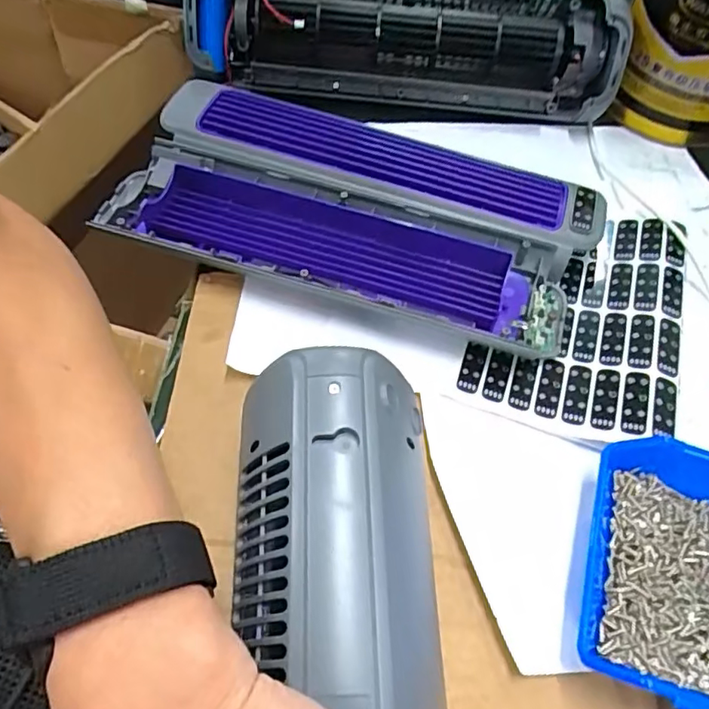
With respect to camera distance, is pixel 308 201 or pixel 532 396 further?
pixel 308 201

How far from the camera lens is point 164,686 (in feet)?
0.54

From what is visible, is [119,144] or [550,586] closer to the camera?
[550,586]

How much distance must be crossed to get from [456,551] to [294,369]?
129 mm

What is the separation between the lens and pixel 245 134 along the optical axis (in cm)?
37.8

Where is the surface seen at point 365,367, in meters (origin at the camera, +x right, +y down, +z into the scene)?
(0.005, 0.006, 0.242)

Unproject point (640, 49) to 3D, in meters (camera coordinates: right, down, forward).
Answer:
(0.205, -0.219, 0.414)

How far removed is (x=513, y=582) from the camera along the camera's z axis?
0.941ft

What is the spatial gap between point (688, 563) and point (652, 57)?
13.59 inches

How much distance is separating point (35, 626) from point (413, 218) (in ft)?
0.93

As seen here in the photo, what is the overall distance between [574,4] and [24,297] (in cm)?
40.8

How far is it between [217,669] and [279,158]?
298 millimetres

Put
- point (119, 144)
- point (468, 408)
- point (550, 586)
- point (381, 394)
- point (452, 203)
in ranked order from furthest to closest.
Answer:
point (119, 144) → point (452, 203) → point (468, 408) → point (550, 586) → point (381, 394)

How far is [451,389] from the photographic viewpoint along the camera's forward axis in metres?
0.32

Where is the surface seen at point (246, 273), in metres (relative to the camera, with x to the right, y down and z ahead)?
(-0.064, -0.048, 0.343)

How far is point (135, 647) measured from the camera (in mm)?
168

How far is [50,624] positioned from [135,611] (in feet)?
0.07

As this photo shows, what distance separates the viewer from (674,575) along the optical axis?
278mm

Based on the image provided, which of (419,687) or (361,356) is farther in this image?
(361,356)

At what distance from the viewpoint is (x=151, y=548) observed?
18.1 centimetres

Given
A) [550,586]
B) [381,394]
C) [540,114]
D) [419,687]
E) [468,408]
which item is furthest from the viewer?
[540,114]

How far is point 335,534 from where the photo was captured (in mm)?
209

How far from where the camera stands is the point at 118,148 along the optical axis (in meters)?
0.79
